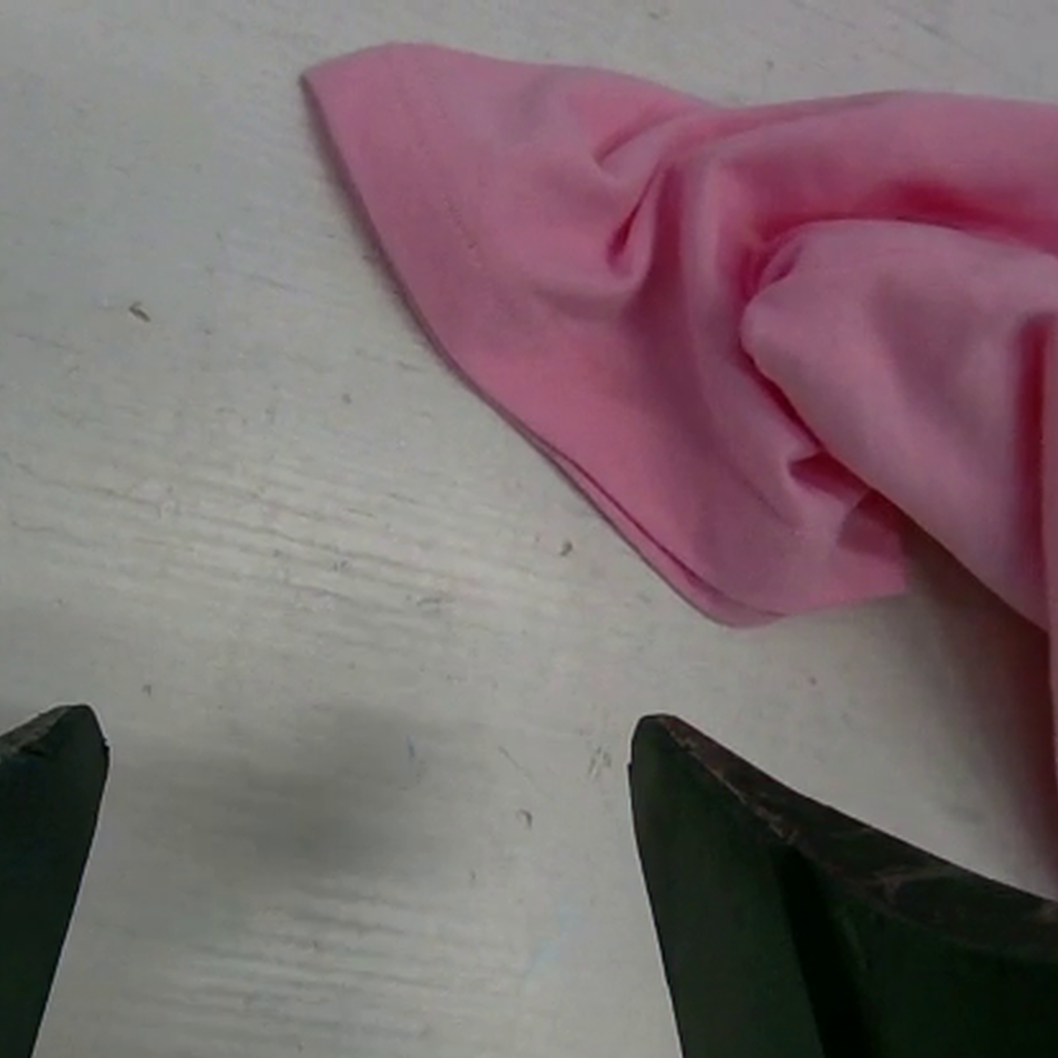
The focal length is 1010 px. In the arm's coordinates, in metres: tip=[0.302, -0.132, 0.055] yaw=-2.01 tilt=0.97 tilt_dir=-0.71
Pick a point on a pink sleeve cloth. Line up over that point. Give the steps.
Pink sleeve cloth: at (788, 330)
Spot straight below the gripper: (290, 719)
Offset right in the image ≈ 0.080 m
Offset up in the image ≈ 0.071 m
Image right, in the arm's axes = (cos(yaw), sin(yaw)) = (cos(-2.01), sin(-2.01)) = (-0.425, -0.905)
Image up, in the arm's axes = (-sin(yaw), cos(yaw)) = (0.905, -0.425)
Move = offset right · image right + offset up · image up = 0.080 · (-0.425, -0.905) + 0.071 · (0.905, -0.425) = (0.030, -0.103) m
Target = tip + move = (0.302, -0.132) + (0.030, -0.103) = (0.332, -0.235) m
Length of the move = √(0.030² + (-0.103)²) = 0.107 m
Already lined up (within 0.02 m)? 0.107 ≥ 0.02, so no
